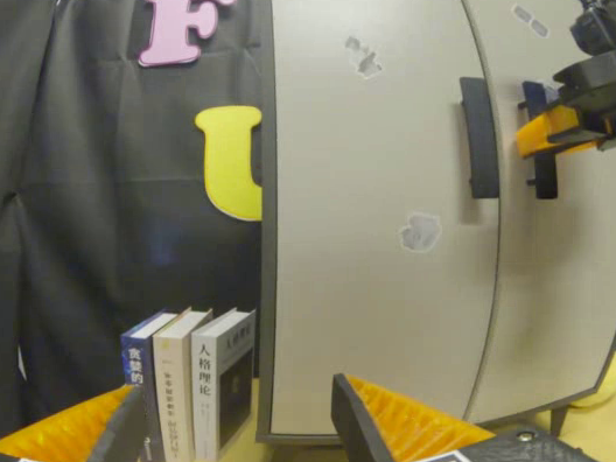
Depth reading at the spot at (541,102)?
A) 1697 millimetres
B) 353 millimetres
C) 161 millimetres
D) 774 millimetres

B) 353 millimetres

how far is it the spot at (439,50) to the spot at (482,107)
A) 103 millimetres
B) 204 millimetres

A) 103 millimetres

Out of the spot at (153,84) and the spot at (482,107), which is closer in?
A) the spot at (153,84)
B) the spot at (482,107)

B) the spot at (482,107)

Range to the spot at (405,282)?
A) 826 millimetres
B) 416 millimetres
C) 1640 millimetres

B) 416 millimetres

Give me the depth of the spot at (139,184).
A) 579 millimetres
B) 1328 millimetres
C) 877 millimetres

C) 877 millimetres

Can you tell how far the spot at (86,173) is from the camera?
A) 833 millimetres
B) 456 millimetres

A) 833 millimetres

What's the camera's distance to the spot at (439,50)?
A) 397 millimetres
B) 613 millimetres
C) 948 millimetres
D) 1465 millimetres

A) 397 millimetres

